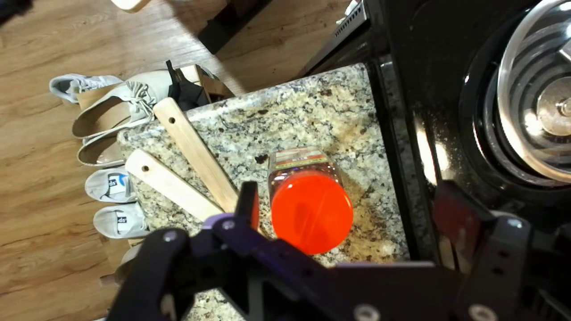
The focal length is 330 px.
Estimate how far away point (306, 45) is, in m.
1.147
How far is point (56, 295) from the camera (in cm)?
125.4
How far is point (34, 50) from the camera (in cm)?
110.0
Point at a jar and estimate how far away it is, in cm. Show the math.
Position in the image: (312, 207)
Endpoints: (271, 204), (348, 196)
Span in the image = √((348 − 271)² + (204 − 196)²) = 77 px
Actual span ≈ 5.2 cm
Distance = focal length × actual span ÷ span in the image = 330 × 5.2 ÷ 77 = 22.3 cm
